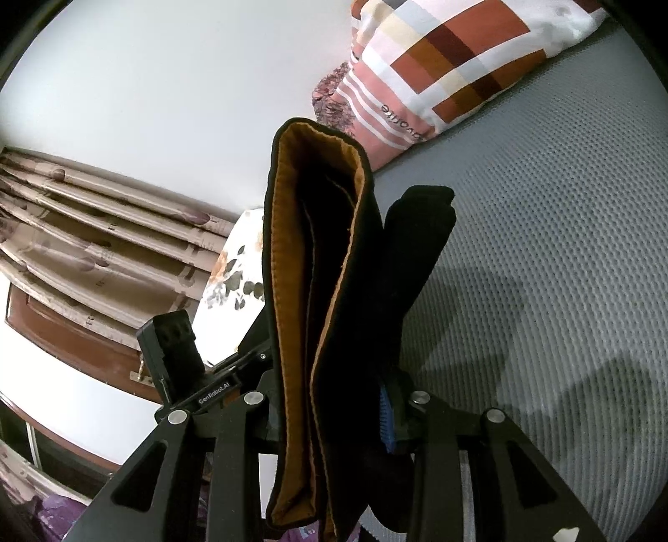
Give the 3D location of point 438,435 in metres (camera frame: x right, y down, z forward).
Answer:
(0.031, 0.047, 0.062)

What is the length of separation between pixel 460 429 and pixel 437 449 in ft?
0.05

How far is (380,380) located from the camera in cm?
9.1

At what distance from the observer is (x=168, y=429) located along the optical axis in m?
0.06

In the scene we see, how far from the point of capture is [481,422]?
6.7 centimetres

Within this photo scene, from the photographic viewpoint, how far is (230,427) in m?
0.06

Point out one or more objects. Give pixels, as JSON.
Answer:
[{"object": "floral cloth", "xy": [234, 267]}]

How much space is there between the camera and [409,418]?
73mm

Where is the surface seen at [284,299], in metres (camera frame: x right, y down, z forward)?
(-0.015, 0.007, 0.078)

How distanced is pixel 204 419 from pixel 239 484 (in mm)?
34

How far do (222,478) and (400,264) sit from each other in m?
0.09

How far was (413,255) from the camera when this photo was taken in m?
0.09

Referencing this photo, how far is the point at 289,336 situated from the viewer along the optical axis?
0.256ft

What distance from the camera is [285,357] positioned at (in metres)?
0.07
